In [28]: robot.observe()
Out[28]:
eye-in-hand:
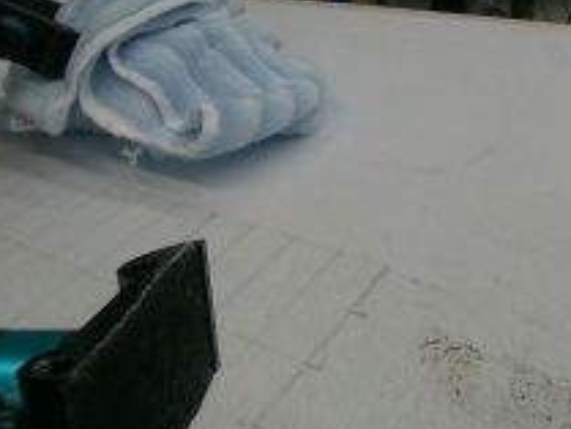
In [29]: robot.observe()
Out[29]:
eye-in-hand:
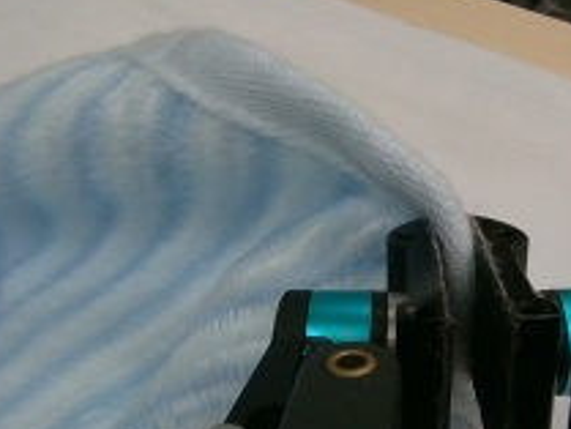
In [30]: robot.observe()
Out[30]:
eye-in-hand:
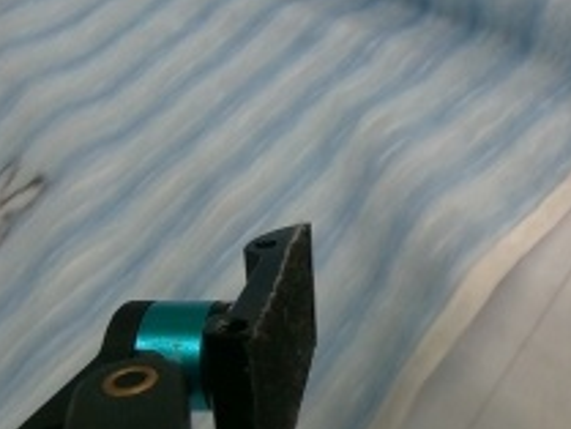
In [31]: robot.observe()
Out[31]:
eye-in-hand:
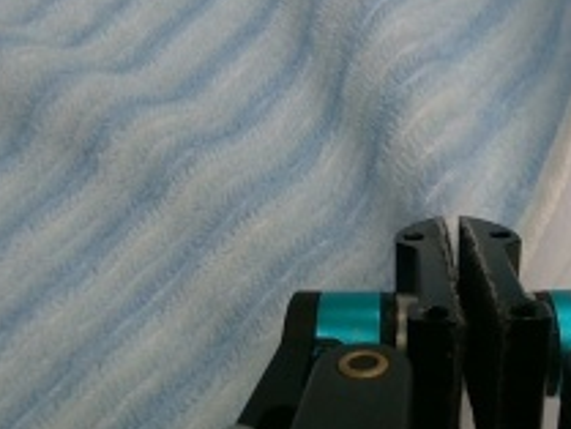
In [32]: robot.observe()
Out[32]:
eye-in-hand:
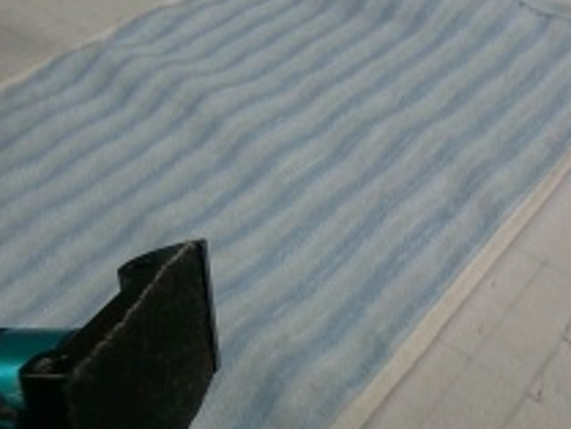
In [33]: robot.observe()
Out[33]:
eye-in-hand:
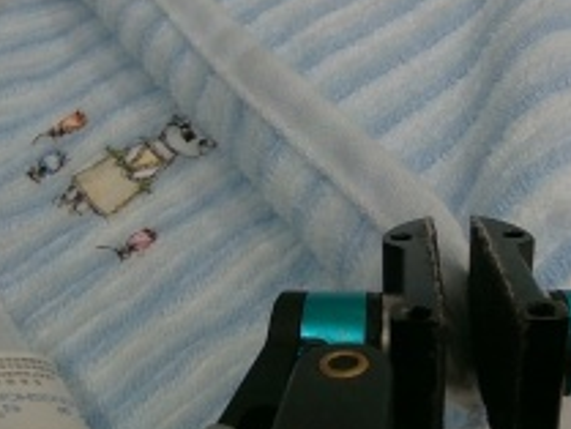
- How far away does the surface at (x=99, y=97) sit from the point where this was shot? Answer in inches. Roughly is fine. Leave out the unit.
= 8
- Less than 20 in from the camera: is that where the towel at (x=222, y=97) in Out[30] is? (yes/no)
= Yes
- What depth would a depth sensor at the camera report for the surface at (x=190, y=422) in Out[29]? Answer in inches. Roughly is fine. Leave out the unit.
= 6
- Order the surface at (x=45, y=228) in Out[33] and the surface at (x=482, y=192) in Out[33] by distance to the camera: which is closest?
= surface at (x=482, y=192) in Out[33]
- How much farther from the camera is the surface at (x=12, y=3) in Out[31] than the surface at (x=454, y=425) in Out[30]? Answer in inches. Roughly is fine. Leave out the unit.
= 2
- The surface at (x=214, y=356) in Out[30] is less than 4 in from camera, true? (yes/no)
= Yes
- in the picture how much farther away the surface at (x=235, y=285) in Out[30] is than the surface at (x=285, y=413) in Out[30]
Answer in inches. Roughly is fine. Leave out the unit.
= 3
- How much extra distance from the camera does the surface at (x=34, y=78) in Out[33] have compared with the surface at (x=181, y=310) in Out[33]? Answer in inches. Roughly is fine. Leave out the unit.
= 3
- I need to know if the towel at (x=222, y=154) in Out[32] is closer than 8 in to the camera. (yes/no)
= No
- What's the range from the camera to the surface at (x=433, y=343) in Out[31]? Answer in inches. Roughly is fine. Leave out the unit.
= 3
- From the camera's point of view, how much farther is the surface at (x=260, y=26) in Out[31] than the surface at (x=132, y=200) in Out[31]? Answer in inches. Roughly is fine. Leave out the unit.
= 1
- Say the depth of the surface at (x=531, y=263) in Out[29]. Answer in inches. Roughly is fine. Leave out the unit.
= 8
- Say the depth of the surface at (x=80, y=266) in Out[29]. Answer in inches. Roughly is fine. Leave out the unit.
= 8
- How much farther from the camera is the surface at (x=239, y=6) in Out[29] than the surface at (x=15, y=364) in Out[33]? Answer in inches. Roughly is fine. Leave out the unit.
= 9
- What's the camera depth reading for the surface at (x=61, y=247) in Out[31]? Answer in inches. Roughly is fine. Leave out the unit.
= 5
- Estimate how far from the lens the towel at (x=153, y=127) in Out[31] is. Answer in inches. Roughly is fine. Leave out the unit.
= 6
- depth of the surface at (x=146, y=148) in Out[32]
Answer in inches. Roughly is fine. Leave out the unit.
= 11
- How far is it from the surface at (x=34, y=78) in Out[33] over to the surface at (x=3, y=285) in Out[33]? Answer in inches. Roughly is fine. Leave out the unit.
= 3
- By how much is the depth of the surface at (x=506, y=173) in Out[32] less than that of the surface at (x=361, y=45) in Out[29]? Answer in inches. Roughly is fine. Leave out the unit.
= 3
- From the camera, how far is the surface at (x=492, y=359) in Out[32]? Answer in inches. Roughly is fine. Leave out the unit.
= 7
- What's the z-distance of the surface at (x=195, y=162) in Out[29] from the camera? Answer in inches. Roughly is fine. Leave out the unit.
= 7
